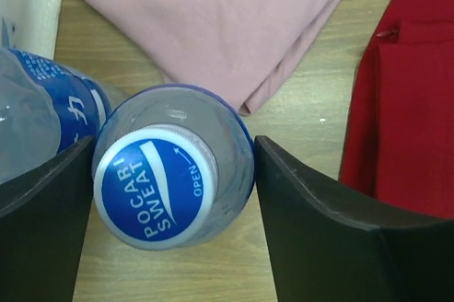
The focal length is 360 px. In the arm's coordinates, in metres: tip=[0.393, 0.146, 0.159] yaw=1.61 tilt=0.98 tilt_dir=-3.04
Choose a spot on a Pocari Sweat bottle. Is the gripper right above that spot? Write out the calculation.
Pocari Sweat bottle: at (173, 162)
Spot straight below the gripper: (174, 145)
Error right in the picture ~ 0.006 m
Error up in the picture ~ -0.003 m
Picture right, in the arm's axes = (cos(yaw), sin(yaw)) = (cos(1.61), sin(1.61)) = (-0.039, 0.999)
Picture up, in the arm's axes = (-sin(yaw), cos(yaw)) = (-0.999, -0.039)
Move = error right * picture right + error up * picture up = 0.006 * (-0.039, 0.999) + (-0.003) * (-0.999, -0.039) = (0.003, 0.006) m
Target = tip + move = (0.393, 0.146) + (0.003, 0.006) = (0.396, 0.152) m
Distance to move = sqrt(0.003**2 + 0.006**2) = 0.007 m
Lined up (within 0.02 m)? 0.007 < 0.02, so yes
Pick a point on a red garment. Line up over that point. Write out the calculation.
Red garment: at (413, 146)
Spot straight below the gripper: (174, 145)
Error right in the picture ~ 0.152 m
Error up in the picture ~ -0.005 m
Picture right, in the arm's axes = (cos(yaw), sin(yaw)) = (cos(1.61), sin(1.61)) = (-0.039, 0.999)
Picture up, in the arm's axes = (-sin(yaw), cos(yaw)) = (-0.999, -0.039)
Move = error right * picture right + error up * picture up = 0.152 * (-0.039, 0.999) + (-0.005) * (-0.999, -0.039) = (-0.001, 0.152) m
Target = tip + move = (0.393, 0.146) + (-0.001, 0.152) = (0.392, 0.298) m
Distance to move = sqrt((-0.001)**2 + 0.152**2) = 0.152 m
Already lined up (within 0.02 m)? 0.152 >= 0.02, so no
